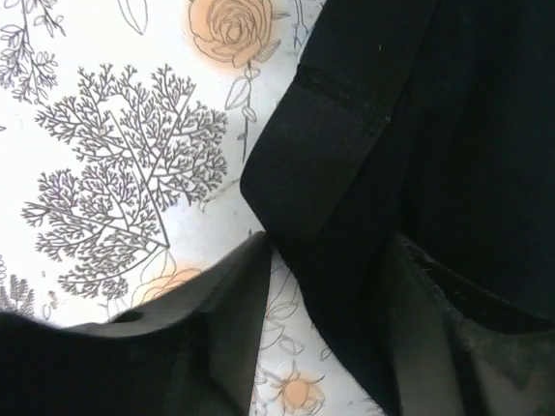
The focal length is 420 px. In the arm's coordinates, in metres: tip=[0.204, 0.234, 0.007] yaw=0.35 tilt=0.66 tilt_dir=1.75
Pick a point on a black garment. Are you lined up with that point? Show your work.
Black garment: pixel (547, 169)
Where the gripper would land if lowered vertically: (325, 240)
Offset right in the image ≈ 0.083 m
Offset up in the image ≈ 0.023 m
Image right, in the arm's axes = (cos(yaw), sin(yaw)) = (cos(0.35), sin(0.35)) = (0.939, 0.343)
Image up, in the arm's axes = (-sin(yaw), cos(yaw)) = (-0.343, 0.939)
Move = offset right · image right + offset up · image up = 0.083 · (0.939, 0.343) + 0.023 · (-0.343, 0.939) = (0.070, 0.050) m
Goal = tip + move = (0.204, 0.234) + (0.070, 0.050) = (0.274, 0.284) m
Length of the move = √(0.070² + 0.050²) = 0.086 m
Lined up (within 0.02 m)? 0.086 ≥ 0.02, so no
